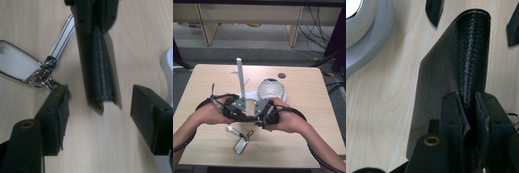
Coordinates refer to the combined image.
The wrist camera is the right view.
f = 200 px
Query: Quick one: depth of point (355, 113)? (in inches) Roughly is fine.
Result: 10 in
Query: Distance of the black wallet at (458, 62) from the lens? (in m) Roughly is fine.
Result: 0.09 m
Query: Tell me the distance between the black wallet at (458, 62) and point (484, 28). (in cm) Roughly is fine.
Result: 2 cm
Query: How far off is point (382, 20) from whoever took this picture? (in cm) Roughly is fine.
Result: 26 cm
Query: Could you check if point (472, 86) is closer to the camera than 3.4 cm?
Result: no
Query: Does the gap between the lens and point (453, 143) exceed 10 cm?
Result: no
